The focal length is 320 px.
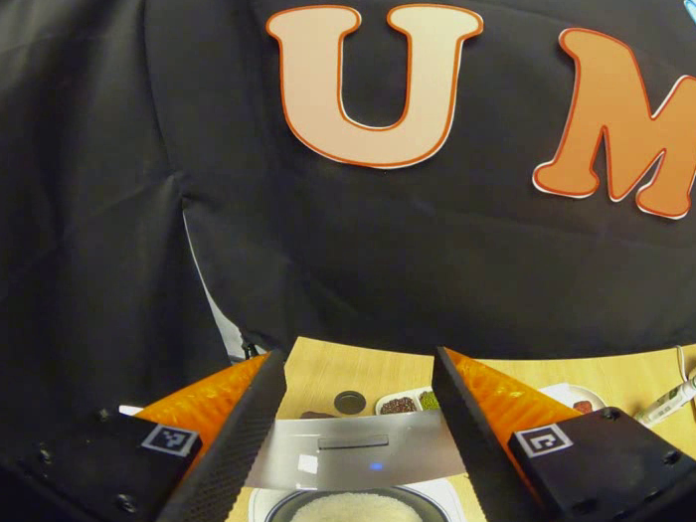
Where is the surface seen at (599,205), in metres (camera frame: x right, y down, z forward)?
(0.416, -0.091, 0.398)

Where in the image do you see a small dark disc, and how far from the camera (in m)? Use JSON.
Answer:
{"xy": [349, 402], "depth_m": 0.520}

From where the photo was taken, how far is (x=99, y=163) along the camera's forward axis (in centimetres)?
41.9

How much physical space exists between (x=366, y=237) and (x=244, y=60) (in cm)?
44.0

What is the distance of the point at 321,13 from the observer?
337mm

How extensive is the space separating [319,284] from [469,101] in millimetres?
530

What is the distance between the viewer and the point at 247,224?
2.196 feet

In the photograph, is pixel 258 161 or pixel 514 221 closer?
pixel 514 221

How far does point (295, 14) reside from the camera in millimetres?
346

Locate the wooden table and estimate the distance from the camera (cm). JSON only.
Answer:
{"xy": [318, 374], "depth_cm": 57.8}

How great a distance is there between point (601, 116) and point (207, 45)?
686mm

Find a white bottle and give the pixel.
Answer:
[671,399]

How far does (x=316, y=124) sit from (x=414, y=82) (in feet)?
0.586

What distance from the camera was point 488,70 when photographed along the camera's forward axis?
33.1 centimetres

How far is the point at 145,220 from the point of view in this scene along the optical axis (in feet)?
1.850

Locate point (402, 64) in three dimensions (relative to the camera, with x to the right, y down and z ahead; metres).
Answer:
(0.076, -0.315, 0.365)

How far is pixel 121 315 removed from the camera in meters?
0.534

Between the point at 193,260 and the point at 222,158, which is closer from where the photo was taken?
the point at 222,158

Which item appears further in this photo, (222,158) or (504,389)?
(222,158)

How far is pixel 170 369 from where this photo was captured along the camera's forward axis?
69.6cm
